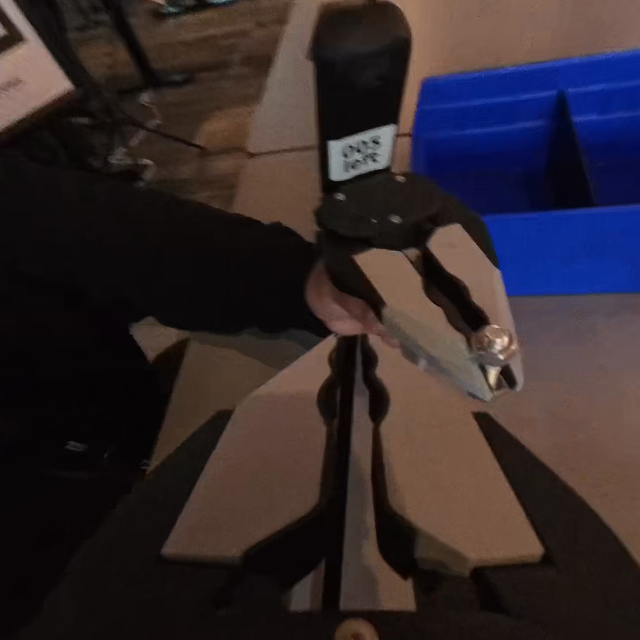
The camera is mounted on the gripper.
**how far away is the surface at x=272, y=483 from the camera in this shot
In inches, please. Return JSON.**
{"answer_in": 2.9}

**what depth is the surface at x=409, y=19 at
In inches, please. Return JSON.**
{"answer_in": 30.7}

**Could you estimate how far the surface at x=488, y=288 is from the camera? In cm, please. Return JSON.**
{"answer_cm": 18.8}

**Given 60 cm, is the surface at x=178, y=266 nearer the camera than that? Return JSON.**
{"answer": true}

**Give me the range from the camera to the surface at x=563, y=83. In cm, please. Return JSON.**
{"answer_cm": 39.7}

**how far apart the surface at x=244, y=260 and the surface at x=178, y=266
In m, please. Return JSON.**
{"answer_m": 0.068}

